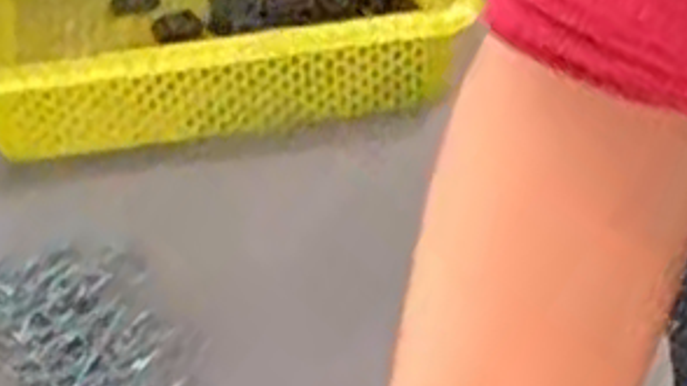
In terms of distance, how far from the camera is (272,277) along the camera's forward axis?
3.093ft

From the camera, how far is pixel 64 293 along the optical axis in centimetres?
84.1

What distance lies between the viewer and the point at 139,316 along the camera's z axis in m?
0.824

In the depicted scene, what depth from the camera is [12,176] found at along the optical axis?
96.8 centimetres

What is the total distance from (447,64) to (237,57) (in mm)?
163

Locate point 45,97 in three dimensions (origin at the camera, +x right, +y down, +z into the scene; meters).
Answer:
(-0.197, -0.063, 0.900)

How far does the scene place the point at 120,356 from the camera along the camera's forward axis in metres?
0.806

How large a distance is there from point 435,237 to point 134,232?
54.0 cm

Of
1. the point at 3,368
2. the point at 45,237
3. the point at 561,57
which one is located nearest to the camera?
the point at 561,57

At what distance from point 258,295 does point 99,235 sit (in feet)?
0.380

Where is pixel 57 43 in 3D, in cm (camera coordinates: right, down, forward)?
(-23.4, -12.2, 111.4)

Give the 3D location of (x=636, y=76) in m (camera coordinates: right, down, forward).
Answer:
(0.087, -0.035, 0.418)

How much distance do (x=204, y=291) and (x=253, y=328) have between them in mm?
44

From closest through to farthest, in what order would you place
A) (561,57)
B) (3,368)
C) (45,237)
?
(561,57)
(3,368)
(45,237)

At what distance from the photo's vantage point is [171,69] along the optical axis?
90.2 cm

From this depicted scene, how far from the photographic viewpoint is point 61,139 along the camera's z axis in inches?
36.58

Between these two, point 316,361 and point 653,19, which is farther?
point 316,361

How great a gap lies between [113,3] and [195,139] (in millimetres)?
219

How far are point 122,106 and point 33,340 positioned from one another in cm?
18.1

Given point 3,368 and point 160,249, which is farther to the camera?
point 160,249

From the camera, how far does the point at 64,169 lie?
38.18 inches

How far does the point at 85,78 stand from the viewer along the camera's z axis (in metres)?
0.894

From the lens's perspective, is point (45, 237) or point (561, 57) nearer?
point (561, 57)
